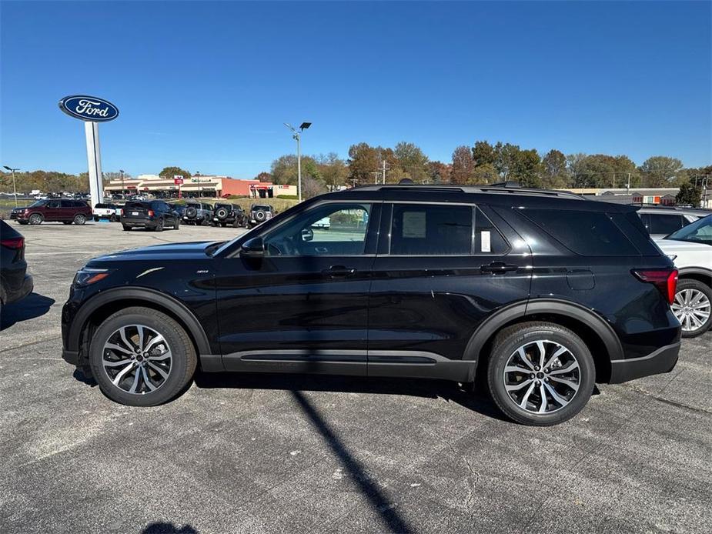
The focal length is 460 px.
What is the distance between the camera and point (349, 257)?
141 inches

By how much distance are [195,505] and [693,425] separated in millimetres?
3701

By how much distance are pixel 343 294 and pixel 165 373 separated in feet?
5.25

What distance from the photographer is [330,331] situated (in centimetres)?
356

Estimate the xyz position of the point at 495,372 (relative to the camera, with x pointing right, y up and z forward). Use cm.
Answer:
(107, -81, 352)

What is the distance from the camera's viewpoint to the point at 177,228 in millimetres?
27062

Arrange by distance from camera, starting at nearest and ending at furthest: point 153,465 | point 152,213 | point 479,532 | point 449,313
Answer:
point 479,532, point 153,465, point 449,313, point 152,213

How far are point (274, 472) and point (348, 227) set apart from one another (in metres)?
1.90

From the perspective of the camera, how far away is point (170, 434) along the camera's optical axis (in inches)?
131

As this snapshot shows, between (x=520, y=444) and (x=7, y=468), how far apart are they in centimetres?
339

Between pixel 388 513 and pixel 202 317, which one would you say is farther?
pixel 202 317

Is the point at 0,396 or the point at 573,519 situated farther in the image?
the point at 0,396

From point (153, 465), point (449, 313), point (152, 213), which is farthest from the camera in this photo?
point (152, 213)

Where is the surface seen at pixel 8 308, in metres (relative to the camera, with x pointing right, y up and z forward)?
(-5.36, -0.64, 7.08)

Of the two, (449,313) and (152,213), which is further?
(152,213)

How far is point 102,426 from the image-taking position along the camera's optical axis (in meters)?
3.43

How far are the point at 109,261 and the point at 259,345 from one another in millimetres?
1458

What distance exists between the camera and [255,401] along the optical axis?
12.8 ft

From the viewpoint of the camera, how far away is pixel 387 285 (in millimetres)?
3492

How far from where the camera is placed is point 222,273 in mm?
3609

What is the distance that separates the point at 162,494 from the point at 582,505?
7.94ft

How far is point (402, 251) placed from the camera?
3572mm

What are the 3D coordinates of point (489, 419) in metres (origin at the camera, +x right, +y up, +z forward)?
(1.07, -1.22, 3.65)
